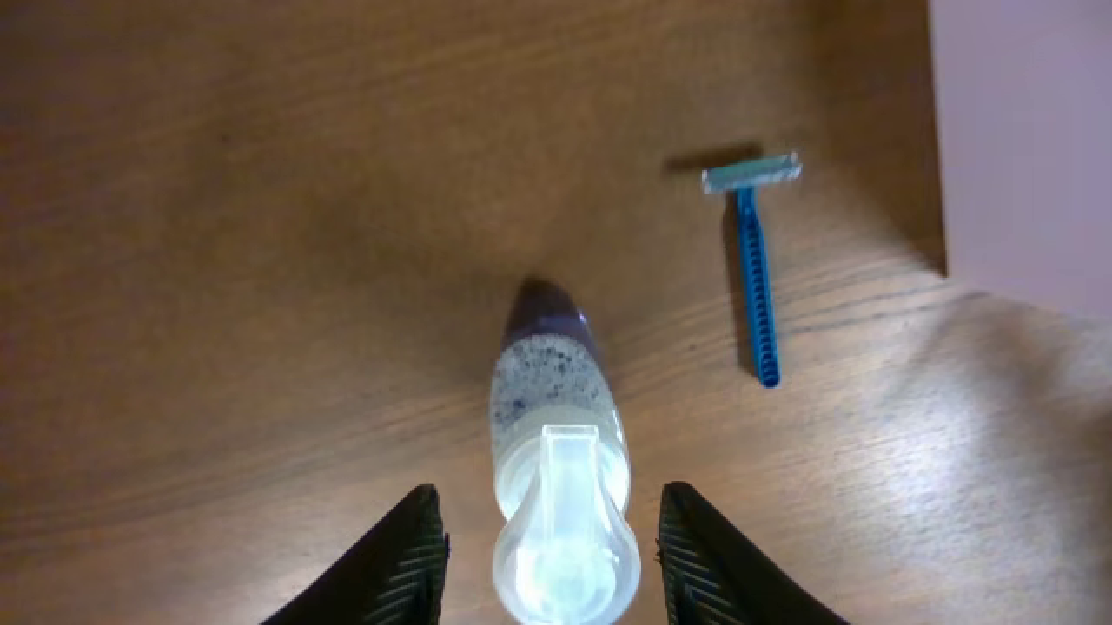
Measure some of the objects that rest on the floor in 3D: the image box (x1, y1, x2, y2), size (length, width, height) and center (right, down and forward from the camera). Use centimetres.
blue razor: [702, 153, 801, 389], [11.1, 4.1, 1.8], [9.2, -1.7, 27.3] cm

